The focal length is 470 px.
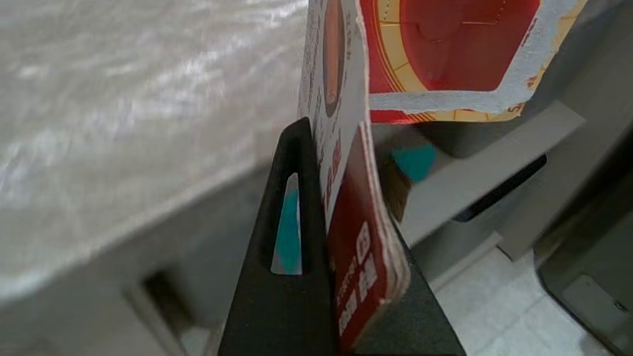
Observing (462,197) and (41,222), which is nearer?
(41,222)

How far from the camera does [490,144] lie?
793 millimetres

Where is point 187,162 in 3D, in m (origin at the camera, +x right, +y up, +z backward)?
(-0.061, 0.007, -0.215)

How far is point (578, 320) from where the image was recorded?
1092mm

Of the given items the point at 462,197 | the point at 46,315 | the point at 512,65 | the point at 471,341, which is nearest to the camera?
the point at 512,65

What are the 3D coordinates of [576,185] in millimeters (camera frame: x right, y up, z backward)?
(469, -11, -911)

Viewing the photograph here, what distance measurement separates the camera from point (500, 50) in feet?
0.465

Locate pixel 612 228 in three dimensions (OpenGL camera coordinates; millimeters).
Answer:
(517, -88, -888)

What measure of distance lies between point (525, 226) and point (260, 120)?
97.5cm

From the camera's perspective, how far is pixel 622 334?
1001 mm

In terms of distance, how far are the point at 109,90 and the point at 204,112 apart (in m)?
0.059

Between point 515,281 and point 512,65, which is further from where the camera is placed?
point 515,281

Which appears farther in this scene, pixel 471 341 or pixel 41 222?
pixel 471 341

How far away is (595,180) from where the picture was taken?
3.027ft

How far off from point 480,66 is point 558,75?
0.758 metres

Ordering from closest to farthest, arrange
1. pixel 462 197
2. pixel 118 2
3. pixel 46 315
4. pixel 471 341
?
1. pixel 46 315
2. pixel 118 2
3. pixel 462 197
4. pixel 471 341

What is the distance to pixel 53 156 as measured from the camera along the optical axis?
21.8 centimetres

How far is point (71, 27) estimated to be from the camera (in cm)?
28.7

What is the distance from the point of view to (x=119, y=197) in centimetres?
20.2

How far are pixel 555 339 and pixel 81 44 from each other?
110.8cm

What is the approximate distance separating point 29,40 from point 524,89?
284 mm

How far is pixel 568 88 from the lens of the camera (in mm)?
816

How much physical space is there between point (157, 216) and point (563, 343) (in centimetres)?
109.8
